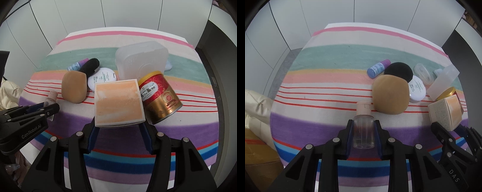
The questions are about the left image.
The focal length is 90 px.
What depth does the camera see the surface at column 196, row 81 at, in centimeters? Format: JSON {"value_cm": 16.9}
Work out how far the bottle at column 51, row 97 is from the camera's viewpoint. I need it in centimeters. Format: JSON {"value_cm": 14.9}
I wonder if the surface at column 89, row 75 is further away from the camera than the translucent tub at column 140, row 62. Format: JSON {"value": true}
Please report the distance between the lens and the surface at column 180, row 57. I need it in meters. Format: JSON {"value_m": 0.206}
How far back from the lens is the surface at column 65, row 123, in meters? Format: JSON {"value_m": 0.147}
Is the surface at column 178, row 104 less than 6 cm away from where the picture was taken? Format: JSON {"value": false}
